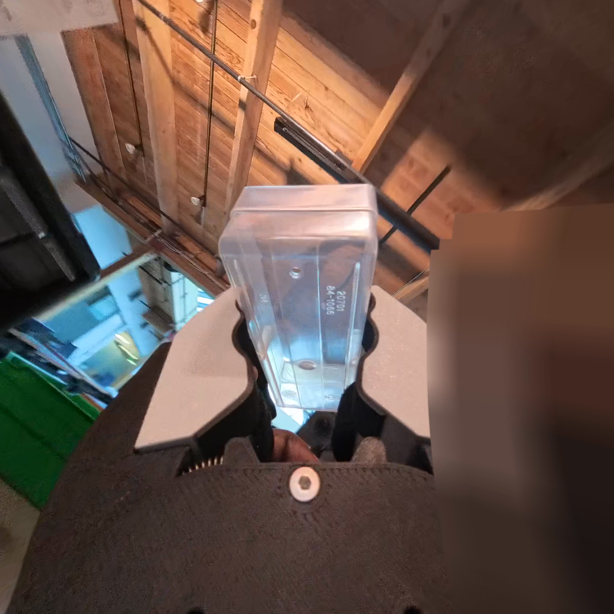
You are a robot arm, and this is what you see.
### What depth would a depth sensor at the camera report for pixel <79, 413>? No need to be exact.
38cm

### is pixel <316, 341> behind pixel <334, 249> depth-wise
yes

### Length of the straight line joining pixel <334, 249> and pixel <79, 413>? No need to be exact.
48cm

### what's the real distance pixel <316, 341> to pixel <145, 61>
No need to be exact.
396cm

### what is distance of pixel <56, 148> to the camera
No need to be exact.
416cm

